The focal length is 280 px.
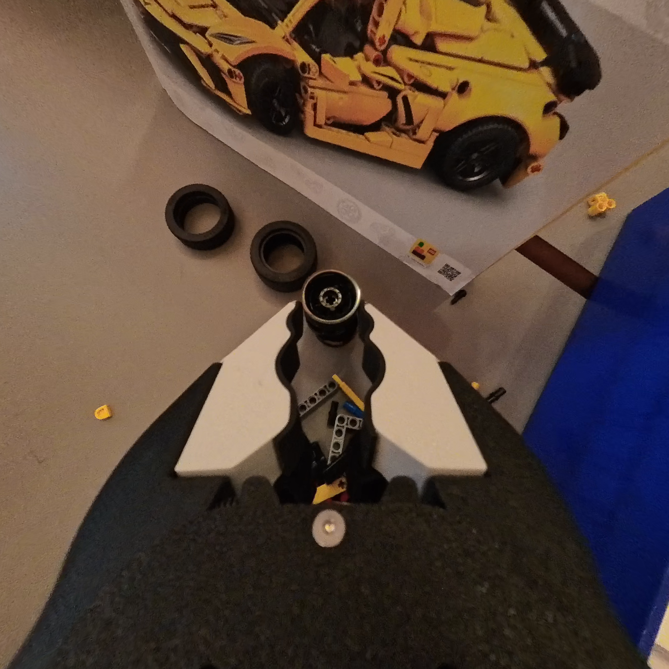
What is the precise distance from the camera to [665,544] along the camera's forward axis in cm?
9.5

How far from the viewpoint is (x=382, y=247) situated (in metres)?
0.206

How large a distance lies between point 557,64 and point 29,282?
0.298 meters

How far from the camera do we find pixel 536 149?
109 millimetres

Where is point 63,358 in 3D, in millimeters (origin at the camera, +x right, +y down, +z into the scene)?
(-179, 16, 185)

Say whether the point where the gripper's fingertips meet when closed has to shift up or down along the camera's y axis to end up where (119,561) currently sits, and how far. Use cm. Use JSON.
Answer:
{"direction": "down", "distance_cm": 5.5}

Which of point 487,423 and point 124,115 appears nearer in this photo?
point 487,423

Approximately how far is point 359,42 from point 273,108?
0.218 feet

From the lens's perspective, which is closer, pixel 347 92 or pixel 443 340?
pixel 347 92

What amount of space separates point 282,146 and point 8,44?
0.235m

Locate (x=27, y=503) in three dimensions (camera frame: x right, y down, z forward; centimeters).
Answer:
(-18.9, 10.4, 17.3)

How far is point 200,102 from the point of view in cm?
18.9

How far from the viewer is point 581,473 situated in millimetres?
139

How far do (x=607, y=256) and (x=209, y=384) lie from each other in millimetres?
288

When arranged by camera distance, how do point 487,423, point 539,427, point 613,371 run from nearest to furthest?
point 487,423, point 613,371, point 539,427

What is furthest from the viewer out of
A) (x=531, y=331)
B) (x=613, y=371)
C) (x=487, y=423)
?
(x=531, y=331)

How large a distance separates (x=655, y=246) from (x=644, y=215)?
45 millimetres

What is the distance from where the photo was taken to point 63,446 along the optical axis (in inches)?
7.02

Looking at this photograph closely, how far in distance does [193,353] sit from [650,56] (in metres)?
0.232

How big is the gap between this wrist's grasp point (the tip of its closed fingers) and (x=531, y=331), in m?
0.156

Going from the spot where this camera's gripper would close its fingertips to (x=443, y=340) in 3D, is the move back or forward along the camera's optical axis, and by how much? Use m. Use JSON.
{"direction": "forward", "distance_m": 0.050}

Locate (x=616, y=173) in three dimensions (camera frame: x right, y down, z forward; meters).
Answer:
(0.103, -0.059, 0.102)

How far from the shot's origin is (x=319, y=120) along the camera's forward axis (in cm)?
15.0

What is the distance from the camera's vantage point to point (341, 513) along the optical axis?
52mm

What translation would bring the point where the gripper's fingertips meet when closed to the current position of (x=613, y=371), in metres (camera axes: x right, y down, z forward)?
(0.154, 0.036, 0.002)

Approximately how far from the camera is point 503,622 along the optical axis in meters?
0.040

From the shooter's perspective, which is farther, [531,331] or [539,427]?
[531,331]
